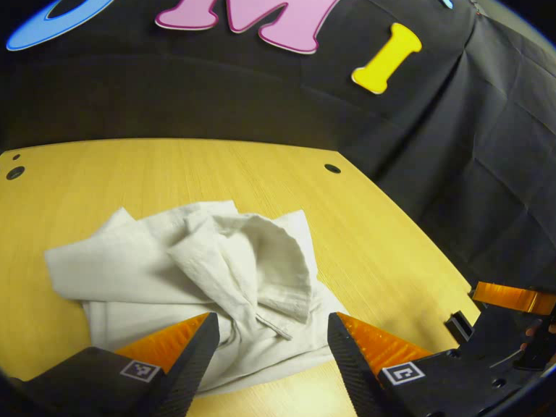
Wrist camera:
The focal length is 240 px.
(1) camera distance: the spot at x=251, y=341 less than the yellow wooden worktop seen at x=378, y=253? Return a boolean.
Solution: true
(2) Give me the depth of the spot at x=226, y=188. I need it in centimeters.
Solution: 44.8
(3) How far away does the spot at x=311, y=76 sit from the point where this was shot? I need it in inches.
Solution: 17.7
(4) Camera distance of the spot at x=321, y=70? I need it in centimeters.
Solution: 43.8
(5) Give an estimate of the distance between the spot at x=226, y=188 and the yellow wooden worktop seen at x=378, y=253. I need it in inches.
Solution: 13.5
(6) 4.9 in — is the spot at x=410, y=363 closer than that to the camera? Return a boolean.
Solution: true
